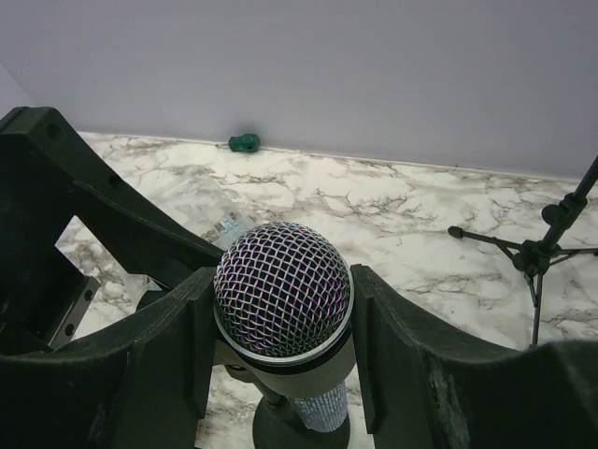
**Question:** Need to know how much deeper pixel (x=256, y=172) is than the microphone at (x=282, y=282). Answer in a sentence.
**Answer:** Pixel (x=256, y=172) is 56.5 cm farther back.

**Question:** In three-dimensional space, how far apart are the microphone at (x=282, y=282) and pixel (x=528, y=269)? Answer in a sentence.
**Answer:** I get 43.1 cm.

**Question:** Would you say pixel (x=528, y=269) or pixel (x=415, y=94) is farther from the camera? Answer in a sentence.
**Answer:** Pixel (x=415, y=94) lies farther out.

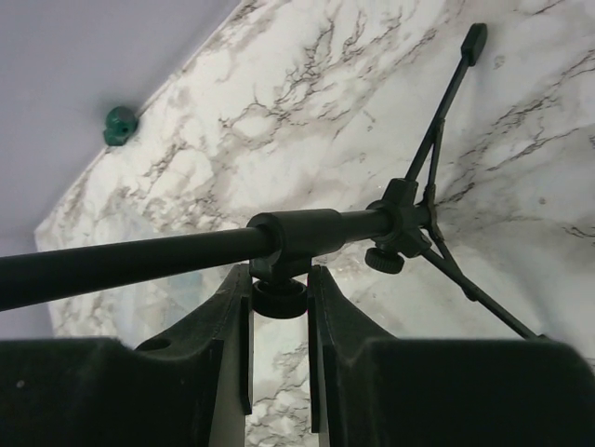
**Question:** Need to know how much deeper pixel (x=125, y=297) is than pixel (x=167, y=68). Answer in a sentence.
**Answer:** Pixel (x=125, y=297) is 11.6 cm farther back.

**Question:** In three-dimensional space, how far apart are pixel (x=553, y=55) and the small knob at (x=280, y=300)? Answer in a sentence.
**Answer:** I get 20.4 cm.

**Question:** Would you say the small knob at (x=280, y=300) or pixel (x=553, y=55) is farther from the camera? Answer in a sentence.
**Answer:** Pixel (x=553, y=55) lies farther out.

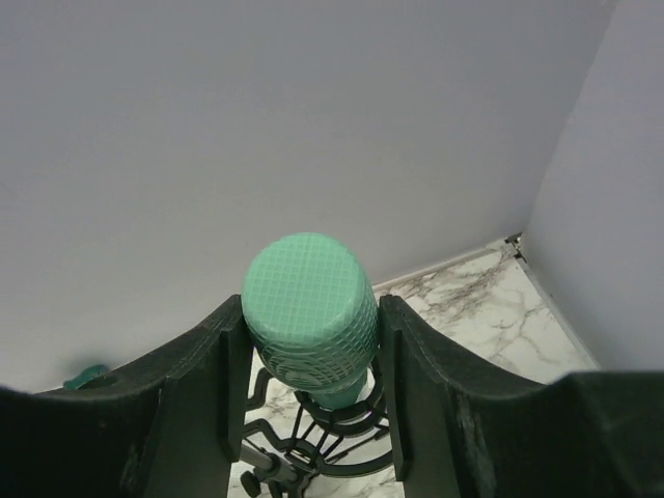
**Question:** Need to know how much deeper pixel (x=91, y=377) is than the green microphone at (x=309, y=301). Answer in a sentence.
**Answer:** Pixel (x=91, y=377) is 42.4 cm farther back.

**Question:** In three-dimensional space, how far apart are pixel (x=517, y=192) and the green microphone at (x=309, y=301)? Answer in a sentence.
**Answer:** I get 49.7 cm.

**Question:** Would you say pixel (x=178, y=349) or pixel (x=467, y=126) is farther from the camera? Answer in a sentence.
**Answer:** Pixel (x=467, y=126) lies farther out.

